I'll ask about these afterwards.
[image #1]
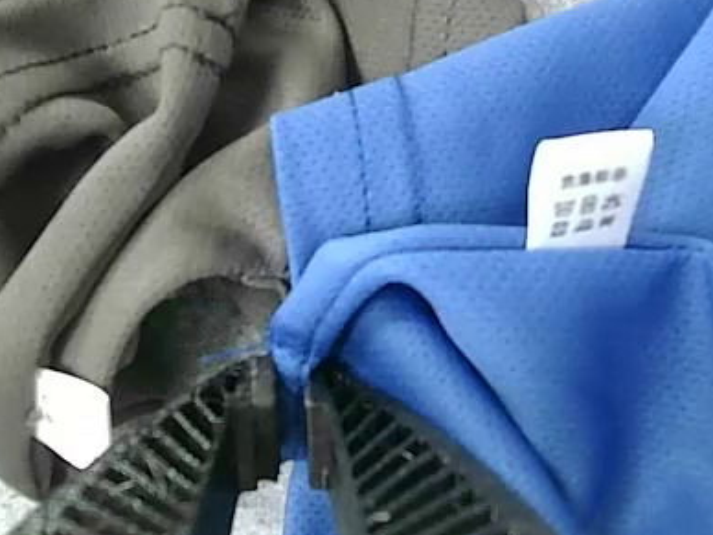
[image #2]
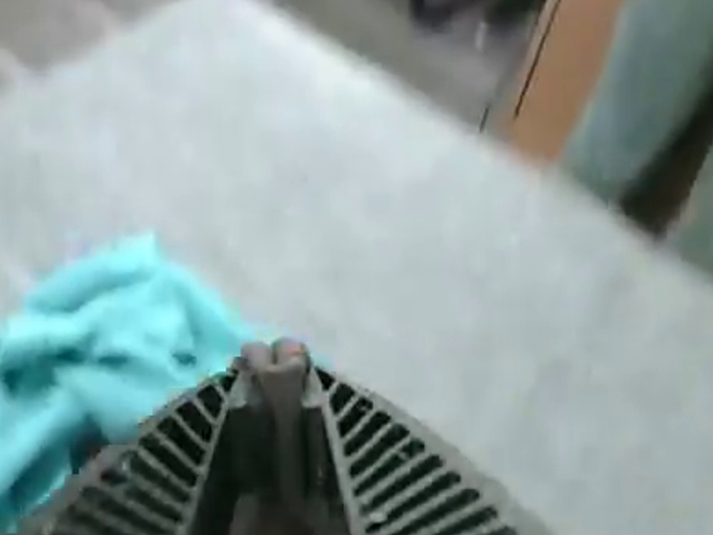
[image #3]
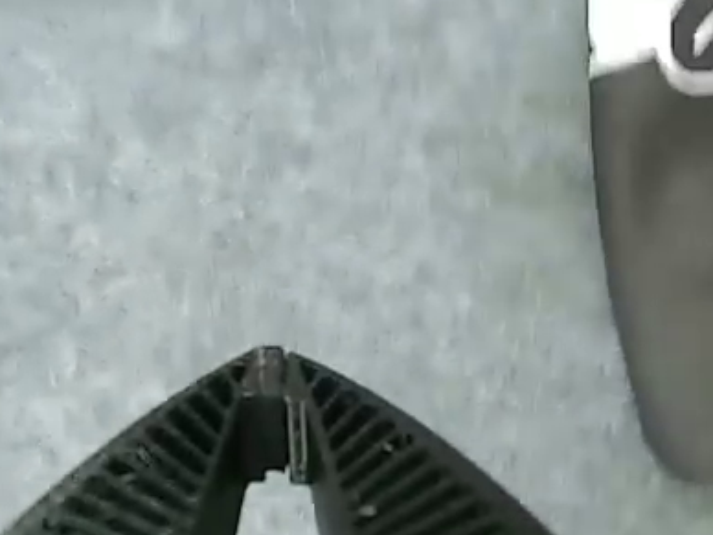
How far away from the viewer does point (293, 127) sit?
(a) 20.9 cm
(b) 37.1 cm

a

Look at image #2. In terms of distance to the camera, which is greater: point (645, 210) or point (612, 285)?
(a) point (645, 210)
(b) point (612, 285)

a

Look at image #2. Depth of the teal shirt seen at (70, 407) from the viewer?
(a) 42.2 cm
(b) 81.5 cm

a

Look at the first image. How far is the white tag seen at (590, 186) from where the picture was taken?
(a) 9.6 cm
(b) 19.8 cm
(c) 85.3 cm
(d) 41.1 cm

a

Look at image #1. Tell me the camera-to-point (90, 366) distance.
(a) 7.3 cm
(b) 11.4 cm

b

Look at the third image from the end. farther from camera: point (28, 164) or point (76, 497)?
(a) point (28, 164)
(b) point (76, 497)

a

